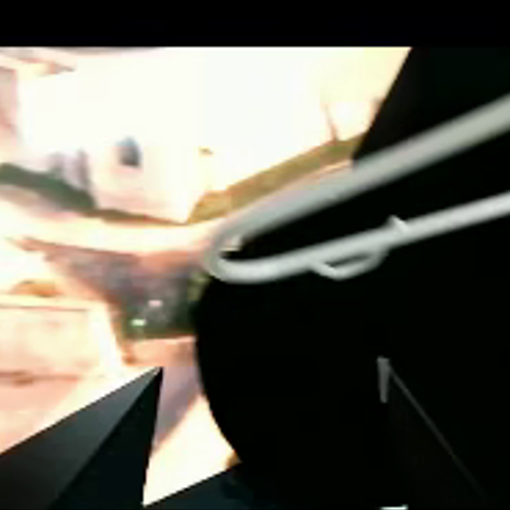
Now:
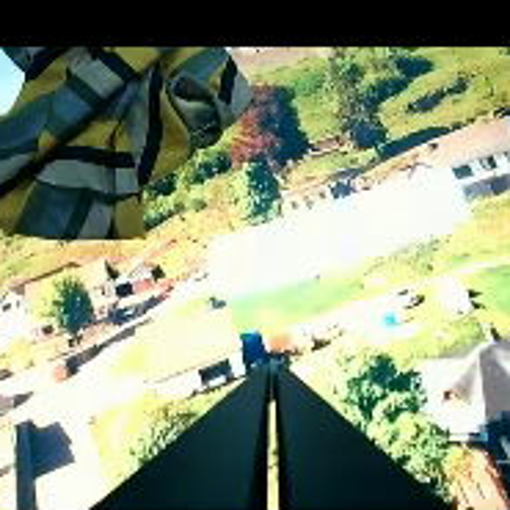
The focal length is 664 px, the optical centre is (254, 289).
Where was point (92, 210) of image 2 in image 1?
out of view
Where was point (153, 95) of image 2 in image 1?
out of view
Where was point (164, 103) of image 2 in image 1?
out of view
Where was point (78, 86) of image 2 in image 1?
out of view
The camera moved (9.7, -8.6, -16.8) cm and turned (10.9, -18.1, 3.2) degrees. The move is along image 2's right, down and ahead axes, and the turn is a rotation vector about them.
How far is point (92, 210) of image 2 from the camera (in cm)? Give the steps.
In image 1: out of view, so can't triangulate
Depth ≈ 61.6 cm
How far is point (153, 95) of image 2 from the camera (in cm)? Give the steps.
In image 1: out of view, so can't triangulate
Depth ≈ 61.8 cm
